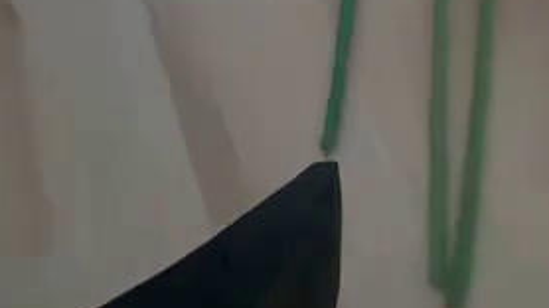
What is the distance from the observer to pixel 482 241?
0.577 ft

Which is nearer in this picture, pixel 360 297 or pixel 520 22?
pixel 360 297

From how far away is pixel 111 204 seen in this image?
21.1cm

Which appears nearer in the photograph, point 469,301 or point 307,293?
point 307,293

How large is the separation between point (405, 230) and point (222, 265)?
12.0cm

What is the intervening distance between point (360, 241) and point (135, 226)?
0.223ft

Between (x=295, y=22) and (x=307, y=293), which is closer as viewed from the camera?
(x=307, y=293)

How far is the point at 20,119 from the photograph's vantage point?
23.6cm

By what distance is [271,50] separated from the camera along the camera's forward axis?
0.738 ft

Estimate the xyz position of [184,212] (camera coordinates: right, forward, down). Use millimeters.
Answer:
(-26, 204, 17)

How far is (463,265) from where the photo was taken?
175 millimetres

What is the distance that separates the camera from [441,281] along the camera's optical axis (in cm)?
17.4

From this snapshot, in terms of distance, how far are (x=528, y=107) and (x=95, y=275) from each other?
0.451ft

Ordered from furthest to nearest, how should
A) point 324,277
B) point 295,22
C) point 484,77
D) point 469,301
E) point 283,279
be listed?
point 295,22
point 484,77
point 469,301
point 324,277
point 283,279

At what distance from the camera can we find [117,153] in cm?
22.0

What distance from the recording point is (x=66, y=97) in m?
0.236

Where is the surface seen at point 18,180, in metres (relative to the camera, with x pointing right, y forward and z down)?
(-0.079, 0.224, 0.007)

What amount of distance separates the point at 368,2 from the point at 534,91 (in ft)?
0.223

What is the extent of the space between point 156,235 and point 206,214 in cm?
1.5

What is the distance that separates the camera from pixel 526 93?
0.193 meters

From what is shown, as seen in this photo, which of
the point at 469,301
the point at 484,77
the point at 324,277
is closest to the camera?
the point at 324,277

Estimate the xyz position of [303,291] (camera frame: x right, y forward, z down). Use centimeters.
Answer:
(0.4, 7.8, 1.6)
